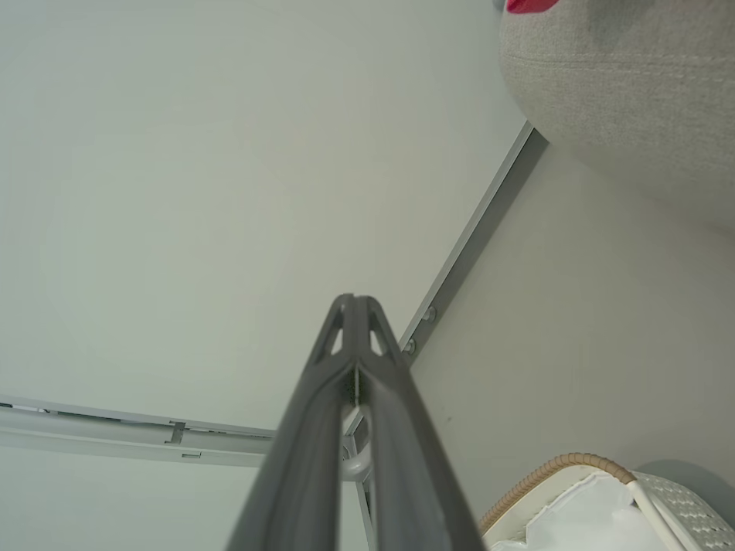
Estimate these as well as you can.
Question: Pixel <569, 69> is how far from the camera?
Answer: 25.1 cm

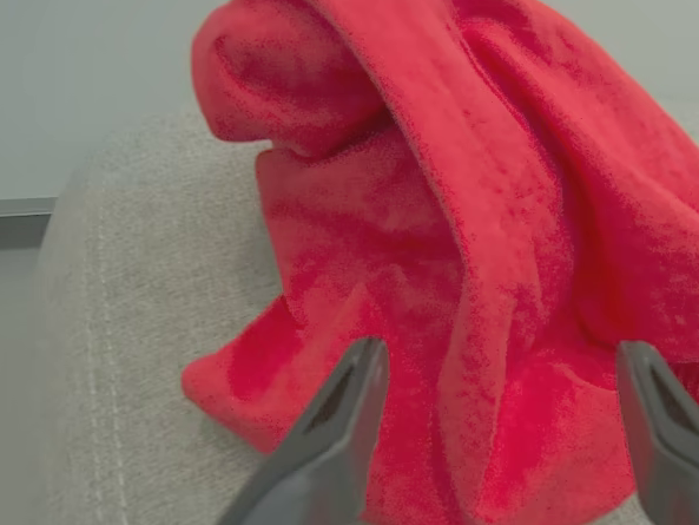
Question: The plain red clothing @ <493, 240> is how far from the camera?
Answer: 11.2 cm

